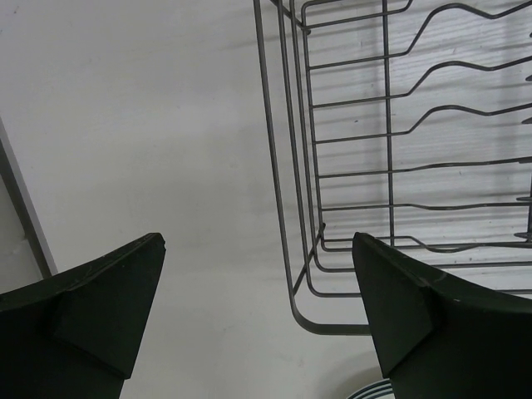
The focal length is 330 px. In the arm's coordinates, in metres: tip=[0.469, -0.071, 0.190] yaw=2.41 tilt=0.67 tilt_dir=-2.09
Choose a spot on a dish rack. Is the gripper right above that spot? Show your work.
Dish rack: pixel (403, 129)
Spot straight below the gripper: (292, 178)
Error right in the picture ≈ 0.098 m
Error up in the picture ≈ 0.046 m
Picture right, in the arm's axes = (cos(yaw), sin(yaw)) = (cos(2.41), sin(2.41)) = (-0.744, 0.668)
Picture up, in the arm's axes = (-sin(yaw), cos(yaw)) = (-0.668, -0.744)
Move = error right × picture right + error up × picture up = 0.098 × (-0.744, 0.668) + 0.046 × (-0.668, -0.744) = (-0.104, 0.031) m
Target = tip + move = (0.469, -0.071) + (-0.104, 0.031) = (0.365, -0.040) m
Length of the move = √((-0.104)² + 0.031²) = 0.109 m
Lined up (within 0.02 m)? 0.109 ≥ 0.02, so no
